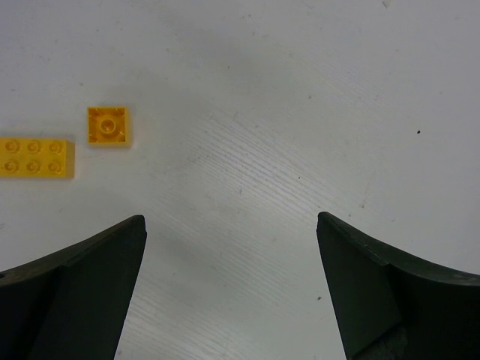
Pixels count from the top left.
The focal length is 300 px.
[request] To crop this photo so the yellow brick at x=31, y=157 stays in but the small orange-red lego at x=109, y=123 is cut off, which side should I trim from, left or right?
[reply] right
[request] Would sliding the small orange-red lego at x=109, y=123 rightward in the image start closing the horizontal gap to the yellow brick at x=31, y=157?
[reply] no
